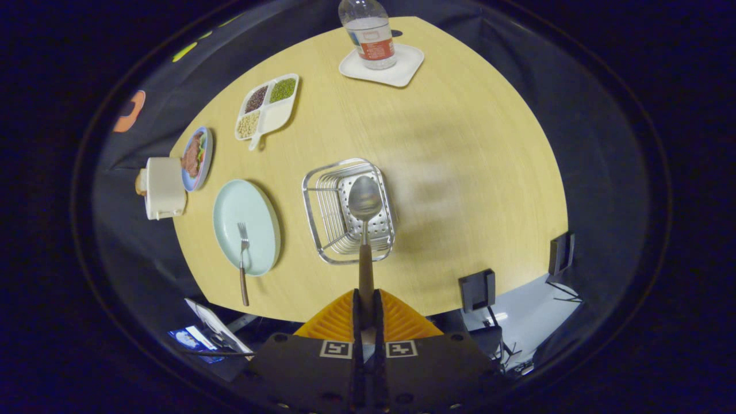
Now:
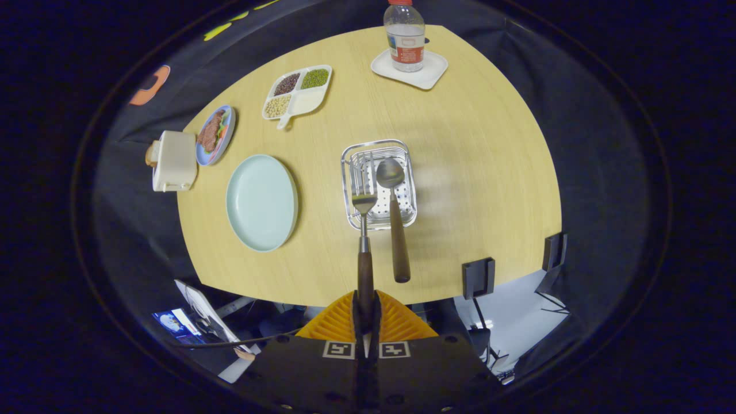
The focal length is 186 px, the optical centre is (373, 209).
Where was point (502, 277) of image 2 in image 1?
[504, 287]
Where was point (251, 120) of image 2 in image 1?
[227, 141]
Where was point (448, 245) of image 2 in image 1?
[442, 259]
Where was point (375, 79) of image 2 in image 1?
[345, 83]
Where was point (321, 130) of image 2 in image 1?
[292, 146]
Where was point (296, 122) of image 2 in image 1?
[268, 140]
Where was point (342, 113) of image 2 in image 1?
[312, 125]
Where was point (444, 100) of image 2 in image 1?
[423, 96]
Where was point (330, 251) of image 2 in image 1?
[319, 273]
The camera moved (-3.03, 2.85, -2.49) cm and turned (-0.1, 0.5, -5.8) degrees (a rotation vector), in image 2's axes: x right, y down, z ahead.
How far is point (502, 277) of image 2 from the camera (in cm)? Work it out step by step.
Match in image 1: (504, 287)
Lens distortion: too large to triangulate
Depth ≈ 25.2 cm
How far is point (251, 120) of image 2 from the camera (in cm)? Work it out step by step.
Match in image 1: (227, 141)
Lens distortion: too large to triangulate
Depth ≈ 32.9 cm
